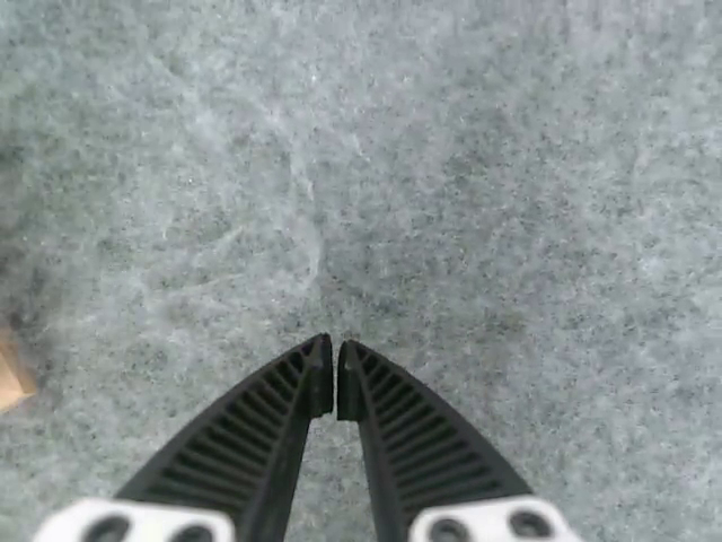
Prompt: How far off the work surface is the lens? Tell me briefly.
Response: The camera is at 0.163 metres.

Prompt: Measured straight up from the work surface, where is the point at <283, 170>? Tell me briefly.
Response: Its height is 0.000 metres.

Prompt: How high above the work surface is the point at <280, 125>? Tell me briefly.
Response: Its height is 0.000 metres.

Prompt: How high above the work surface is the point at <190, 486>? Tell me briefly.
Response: It's 0.077 metres up.

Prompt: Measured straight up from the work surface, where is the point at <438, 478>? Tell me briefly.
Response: Its height is 0.074 metres.

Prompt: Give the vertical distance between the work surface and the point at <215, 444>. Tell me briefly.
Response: It's 0.068 metres up.

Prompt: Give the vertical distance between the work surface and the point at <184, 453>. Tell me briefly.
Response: It's 0.072 metres up.

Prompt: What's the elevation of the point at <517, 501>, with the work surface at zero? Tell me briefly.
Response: It's 0.081 metres up.

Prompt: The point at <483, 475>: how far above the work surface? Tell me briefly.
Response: It's 0.075 metres up.

